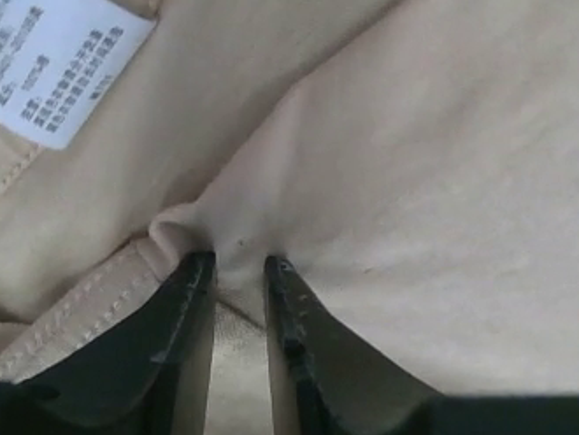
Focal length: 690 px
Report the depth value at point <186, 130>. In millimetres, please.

about 129 mm

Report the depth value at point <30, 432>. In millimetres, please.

about 40 mm

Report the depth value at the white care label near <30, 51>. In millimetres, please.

about 113 mm

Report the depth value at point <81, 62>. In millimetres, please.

about 116 mm

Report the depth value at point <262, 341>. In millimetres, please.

about 164 mm

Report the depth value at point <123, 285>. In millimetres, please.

about 146 mm

